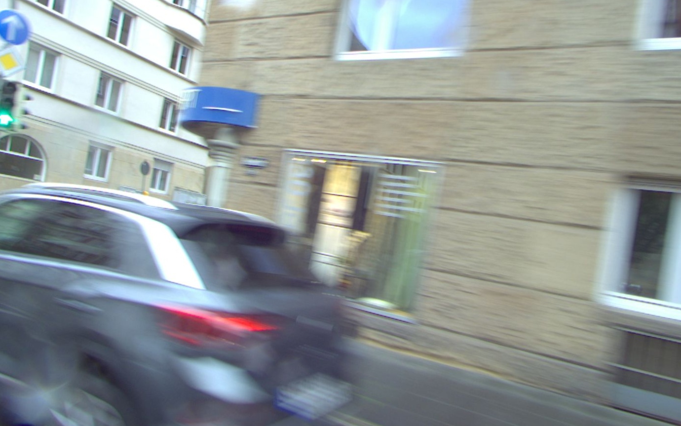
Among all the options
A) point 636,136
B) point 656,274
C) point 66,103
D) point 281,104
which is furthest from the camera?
point 66,103

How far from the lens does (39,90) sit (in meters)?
20.5

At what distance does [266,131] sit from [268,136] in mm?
101

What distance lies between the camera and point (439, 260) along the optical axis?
624 centimetres

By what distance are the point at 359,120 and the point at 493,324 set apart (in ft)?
10.6

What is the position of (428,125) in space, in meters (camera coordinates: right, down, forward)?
(1.17, -1.13, 6.55)

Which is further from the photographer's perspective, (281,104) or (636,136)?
(281,104)

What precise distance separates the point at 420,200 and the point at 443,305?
1.59m

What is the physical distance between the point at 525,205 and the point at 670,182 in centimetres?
146

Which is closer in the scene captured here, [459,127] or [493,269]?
[493,269]

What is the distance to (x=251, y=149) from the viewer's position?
7.99 metres

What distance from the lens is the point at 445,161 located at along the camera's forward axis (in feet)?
20.9

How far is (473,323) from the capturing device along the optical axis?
19.5ft

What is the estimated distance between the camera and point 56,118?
21305 millimetres

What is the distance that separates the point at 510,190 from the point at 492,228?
489 mm

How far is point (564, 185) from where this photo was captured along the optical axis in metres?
5.64

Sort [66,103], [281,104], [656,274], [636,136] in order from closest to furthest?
[636,136] → [656,274] → [281,104] → [66,103]

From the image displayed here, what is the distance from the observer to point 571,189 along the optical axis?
5.62m

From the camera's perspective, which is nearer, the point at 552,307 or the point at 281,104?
the point at 552,307

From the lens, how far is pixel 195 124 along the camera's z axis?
8675mm

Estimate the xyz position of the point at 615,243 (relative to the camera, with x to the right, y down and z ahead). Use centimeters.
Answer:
(308, 33, 549)

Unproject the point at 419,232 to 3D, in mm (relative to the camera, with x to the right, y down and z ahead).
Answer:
(1119, 265, 6916)

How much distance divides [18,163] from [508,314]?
24895mm
